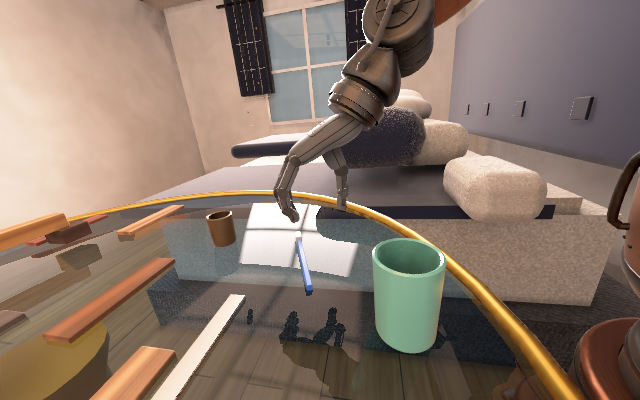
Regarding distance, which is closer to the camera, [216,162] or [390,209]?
[390,209]

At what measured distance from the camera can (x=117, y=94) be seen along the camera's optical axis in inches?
119.75

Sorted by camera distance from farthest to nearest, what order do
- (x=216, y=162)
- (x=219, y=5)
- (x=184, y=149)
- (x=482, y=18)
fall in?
(x=216, y=162)
(x=184, y=149)
(x=219, y=5)
(x=482, y=18)

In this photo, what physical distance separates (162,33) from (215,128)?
61.31 inches

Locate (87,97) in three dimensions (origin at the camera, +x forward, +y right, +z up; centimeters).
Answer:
(271.9, -266.2, 117.4)

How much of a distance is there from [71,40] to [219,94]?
5.617 ft

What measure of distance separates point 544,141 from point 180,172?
449.0 centimetres

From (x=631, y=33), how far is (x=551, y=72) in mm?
330

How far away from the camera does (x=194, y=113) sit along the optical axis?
13.622 feet

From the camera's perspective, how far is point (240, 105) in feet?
12.938

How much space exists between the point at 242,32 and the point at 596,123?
4.008 meters

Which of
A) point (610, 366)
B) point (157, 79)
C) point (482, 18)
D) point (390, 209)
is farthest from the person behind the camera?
point (157, 79)

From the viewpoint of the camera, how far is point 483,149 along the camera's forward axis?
2549 millimetres

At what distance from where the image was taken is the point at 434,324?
0.664ft

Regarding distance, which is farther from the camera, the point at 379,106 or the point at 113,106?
the point at 113,106

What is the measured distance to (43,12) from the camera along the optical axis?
2.363m

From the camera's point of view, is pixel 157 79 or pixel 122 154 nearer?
pixel 122 154

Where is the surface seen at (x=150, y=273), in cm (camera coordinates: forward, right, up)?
(35.2, -25.1, -10.9)

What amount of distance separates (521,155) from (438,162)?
4.740 feet

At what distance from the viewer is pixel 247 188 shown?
1.099 metres

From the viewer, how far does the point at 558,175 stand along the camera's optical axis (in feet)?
5.020

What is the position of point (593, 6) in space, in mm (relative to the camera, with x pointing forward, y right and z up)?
(834, 960, 679)

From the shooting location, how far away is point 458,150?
0.954 metres
